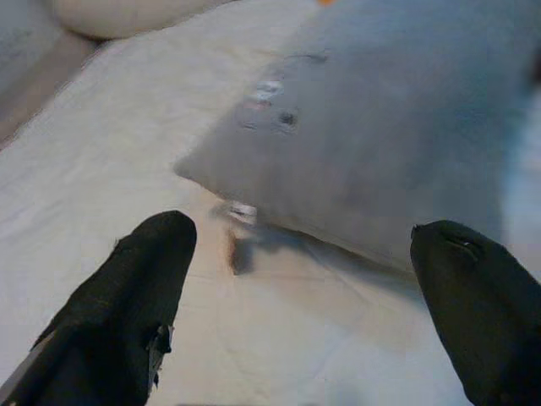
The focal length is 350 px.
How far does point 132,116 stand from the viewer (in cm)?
62.4

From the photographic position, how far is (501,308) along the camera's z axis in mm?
66

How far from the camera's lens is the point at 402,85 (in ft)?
0.683

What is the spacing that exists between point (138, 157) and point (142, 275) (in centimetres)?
49.1

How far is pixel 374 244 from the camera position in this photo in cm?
20.5

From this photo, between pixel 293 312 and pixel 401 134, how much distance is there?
0.163 meters

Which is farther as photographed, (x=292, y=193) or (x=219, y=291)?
(x=219, y=291)

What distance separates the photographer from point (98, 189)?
49.3cm

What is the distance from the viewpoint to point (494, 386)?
0.067 metres

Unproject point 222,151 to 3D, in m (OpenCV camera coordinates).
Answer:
(-0.040, -0.040, 0.270)

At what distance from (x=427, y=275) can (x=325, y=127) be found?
0.144 meters

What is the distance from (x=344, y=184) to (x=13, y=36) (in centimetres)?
101.4

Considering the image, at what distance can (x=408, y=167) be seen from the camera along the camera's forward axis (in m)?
0.195

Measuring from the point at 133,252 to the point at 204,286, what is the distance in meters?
0.258

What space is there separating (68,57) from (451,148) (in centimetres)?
107.3

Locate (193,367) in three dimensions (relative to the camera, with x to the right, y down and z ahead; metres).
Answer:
(-0.064, 0.134, 0.277)

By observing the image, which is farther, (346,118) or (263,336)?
(263,336)

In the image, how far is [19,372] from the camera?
0.198 ft

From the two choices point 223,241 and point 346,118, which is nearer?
point 346,118

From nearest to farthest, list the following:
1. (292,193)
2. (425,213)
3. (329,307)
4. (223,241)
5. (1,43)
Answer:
(425,213) < (292,193) < (329,307) < (223,241) < (1,43)

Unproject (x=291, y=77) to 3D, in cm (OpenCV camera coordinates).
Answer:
(1.3, -9.1, 24.9)

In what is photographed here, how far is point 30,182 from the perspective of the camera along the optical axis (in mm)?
580

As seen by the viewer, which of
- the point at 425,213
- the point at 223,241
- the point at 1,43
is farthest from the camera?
the point at 1,43
